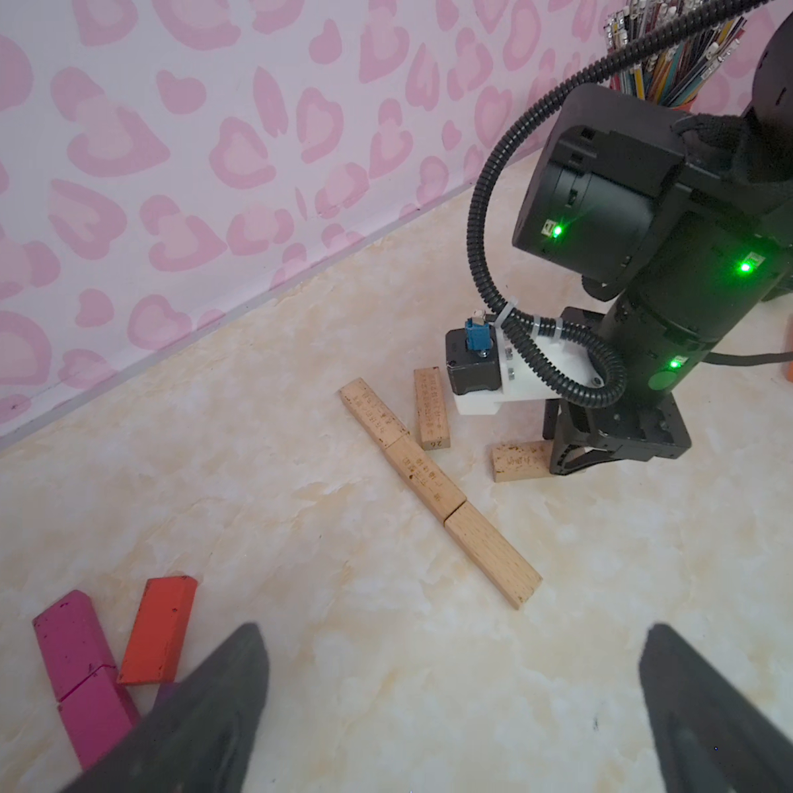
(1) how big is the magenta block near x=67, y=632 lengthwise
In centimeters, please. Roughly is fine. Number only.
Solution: 6
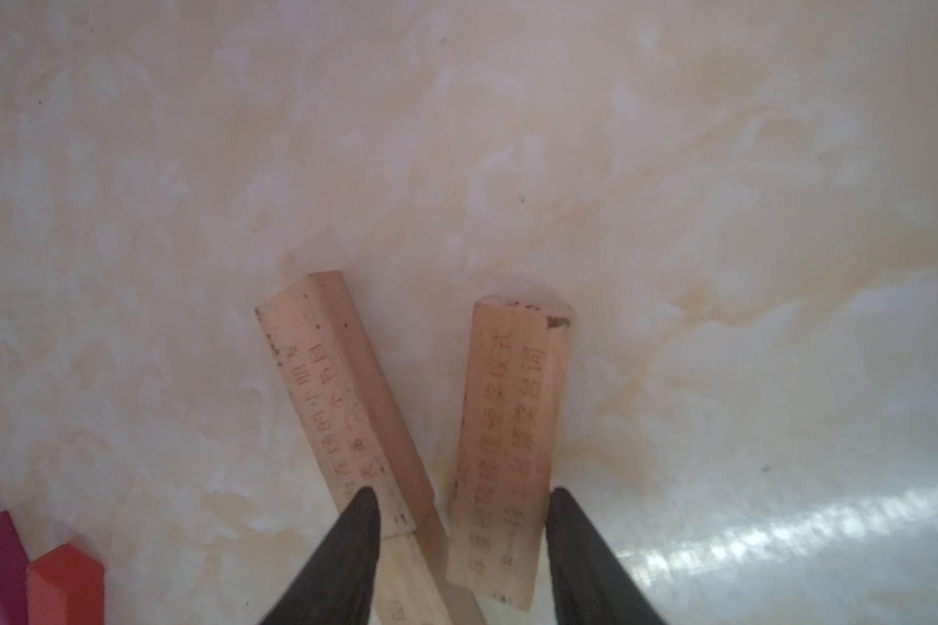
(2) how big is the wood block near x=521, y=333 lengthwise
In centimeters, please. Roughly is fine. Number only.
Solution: 7
